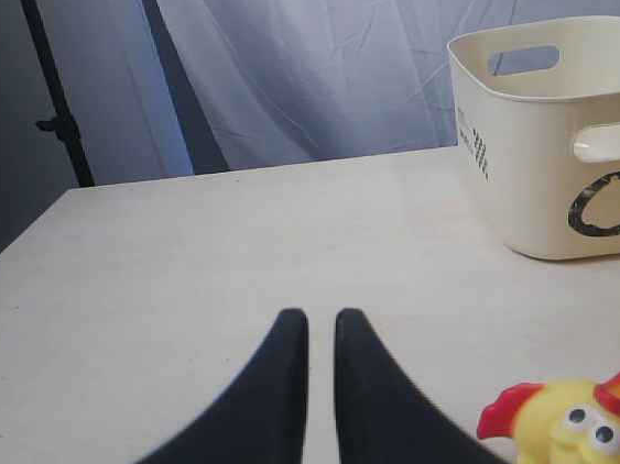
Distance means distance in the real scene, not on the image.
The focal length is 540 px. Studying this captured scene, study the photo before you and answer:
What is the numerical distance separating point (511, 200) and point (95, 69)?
824 millimetres

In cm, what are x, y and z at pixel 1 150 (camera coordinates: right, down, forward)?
(-56.4, -15.1, 100.2)

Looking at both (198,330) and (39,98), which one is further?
(39,98)

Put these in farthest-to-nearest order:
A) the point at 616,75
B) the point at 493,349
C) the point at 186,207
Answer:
the point at 186,207 > the point at 616,75 > the point at 493,349

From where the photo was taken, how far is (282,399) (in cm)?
8.2

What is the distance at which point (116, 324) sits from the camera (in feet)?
1.548

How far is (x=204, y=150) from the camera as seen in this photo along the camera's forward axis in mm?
1031

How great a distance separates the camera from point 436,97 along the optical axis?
799 mm

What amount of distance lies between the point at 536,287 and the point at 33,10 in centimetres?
73.5

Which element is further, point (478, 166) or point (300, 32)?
point (300, 32)

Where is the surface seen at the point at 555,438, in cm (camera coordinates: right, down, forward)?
(10.8, 9.0, 24.5)

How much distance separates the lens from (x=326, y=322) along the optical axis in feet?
1.406

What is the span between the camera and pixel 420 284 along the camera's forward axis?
0.450m

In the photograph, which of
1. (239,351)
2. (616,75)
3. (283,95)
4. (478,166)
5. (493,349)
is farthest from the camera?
(283,95)

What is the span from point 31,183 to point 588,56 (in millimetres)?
944

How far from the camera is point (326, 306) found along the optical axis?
1.462ft

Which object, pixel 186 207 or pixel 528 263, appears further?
pixel 186 207

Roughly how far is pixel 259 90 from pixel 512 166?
1.861 ft

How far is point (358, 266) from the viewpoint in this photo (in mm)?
486

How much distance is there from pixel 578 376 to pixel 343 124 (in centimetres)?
60.7

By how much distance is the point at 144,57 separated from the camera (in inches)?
37.62

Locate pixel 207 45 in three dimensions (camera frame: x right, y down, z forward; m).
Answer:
(-0.167, -0.305, 0.876)

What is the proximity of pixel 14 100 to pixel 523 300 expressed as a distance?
2.946ft
